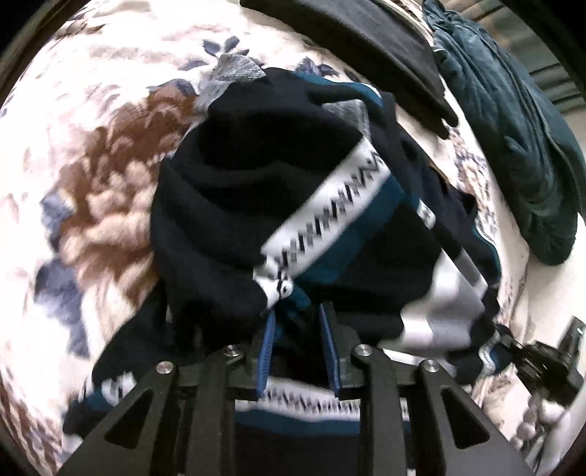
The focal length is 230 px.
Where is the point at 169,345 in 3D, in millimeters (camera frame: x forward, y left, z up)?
(102, 69, -52)

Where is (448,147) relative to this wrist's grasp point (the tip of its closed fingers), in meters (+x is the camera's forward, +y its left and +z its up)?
(0.114, -0.223, 0.187)

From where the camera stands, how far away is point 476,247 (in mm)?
228

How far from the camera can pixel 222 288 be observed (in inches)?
3.81

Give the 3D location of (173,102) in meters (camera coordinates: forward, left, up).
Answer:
(0.113, 0.084, 0.103)

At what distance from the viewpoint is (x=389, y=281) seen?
0.421ft

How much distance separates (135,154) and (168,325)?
10.6cm

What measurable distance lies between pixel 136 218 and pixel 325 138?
4.48 inches

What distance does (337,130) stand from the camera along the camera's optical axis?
0.323ft

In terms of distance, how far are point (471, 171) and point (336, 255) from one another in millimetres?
335

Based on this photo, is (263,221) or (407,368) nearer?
(407,368)

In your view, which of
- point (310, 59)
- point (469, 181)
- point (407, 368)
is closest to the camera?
point (407, 368)

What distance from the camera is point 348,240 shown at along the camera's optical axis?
118 millimetres

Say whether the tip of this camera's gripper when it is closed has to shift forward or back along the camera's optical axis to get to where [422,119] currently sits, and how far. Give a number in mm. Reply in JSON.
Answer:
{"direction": "forward", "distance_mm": 82}

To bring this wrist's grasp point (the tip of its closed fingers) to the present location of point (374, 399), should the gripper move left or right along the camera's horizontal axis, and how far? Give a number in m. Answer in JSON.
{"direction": "right", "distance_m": 0.024}

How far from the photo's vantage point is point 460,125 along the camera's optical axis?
284 mm

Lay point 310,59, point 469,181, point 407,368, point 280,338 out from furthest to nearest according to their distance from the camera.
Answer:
1. point 469,181
2. point 310,59
3. point 280,338
4. point 407,368

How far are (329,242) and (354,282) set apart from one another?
1.09 inches

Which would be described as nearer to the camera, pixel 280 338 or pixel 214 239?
pixel 214 239

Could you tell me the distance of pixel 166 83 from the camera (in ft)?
0.36

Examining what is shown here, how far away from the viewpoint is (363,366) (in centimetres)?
6.9

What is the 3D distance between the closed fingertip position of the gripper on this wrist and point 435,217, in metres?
0.16

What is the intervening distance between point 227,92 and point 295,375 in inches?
6.84

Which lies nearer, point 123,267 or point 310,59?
point 123,267

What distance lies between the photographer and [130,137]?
0.10m

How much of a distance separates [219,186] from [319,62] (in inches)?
7.20

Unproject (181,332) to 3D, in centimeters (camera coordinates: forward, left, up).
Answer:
(10.2, 6.0, -4.3)
